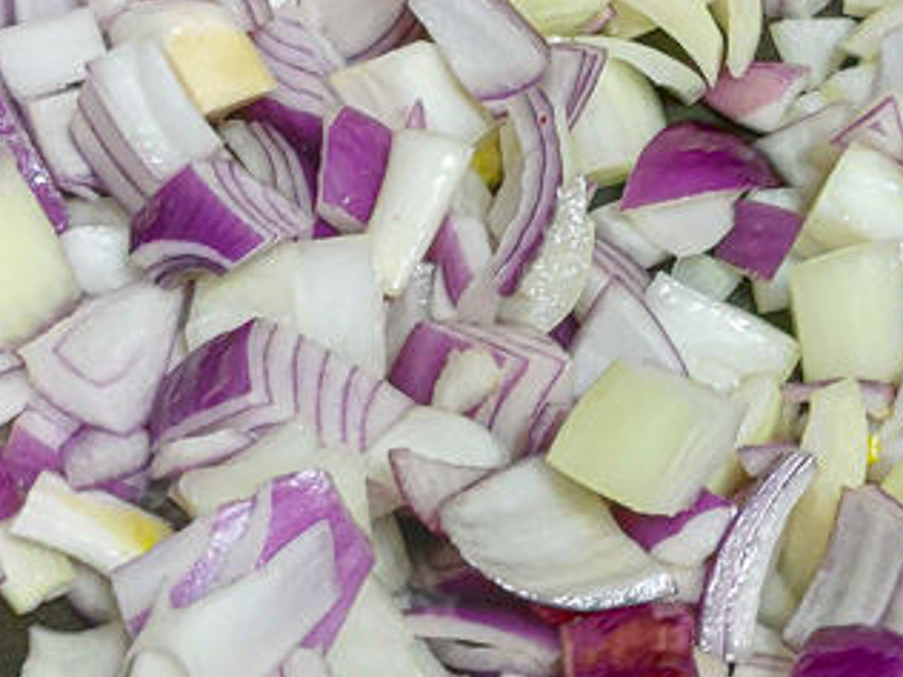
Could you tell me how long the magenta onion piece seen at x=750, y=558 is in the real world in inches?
1.0
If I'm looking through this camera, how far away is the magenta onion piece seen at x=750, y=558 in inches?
11.3
